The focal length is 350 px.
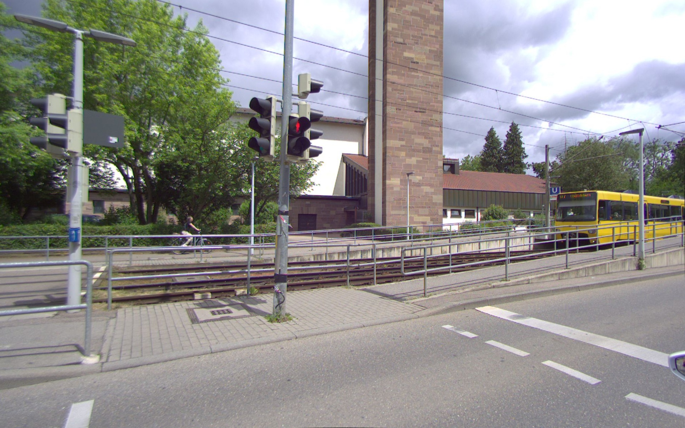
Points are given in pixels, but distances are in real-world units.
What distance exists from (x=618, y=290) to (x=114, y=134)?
399 inches

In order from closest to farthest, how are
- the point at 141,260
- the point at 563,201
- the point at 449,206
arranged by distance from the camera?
the point at 141,260 → the point at 563,201 → the point at 449,206

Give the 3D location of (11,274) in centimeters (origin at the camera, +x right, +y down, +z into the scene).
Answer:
(-842, 140, 887)

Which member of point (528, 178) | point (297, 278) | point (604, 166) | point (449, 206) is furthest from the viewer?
point (528, 178)

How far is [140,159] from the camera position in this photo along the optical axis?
1808 cm

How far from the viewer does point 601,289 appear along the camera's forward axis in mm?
7500

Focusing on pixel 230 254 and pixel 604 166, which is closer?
pixel 230 254

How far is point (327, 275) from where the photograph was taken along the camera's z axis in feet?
33.6

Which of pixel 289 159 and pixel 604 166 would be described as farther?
pixel 604 166

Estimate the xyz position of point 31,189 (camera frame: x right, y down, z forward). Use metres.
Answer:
(-15.86, -1.32, 17.79)

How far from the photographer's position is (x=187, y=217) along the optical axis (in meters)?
17.6

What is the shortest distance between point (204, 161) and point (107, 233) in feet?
19.7

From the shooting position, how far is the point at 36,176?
16667mm

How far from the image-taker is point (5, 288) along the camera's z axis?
6961mm

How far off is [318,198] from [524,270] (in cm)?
3091

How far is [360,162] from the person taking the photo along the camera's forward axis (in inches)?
1551

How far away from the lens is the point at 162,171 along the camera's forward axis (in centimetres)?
1811

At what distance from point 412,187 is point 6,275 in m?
24.1

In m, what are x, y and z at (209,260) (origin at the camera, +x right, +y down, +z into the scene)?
(-4.84, 1.52, 12.54)

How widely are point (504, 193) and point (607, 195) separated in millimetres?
13669

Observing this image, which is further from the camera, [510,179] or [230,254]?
[510,179]

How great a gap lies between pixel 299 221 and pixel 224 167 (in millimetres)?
20937

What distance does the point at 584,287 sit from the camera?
7.69m
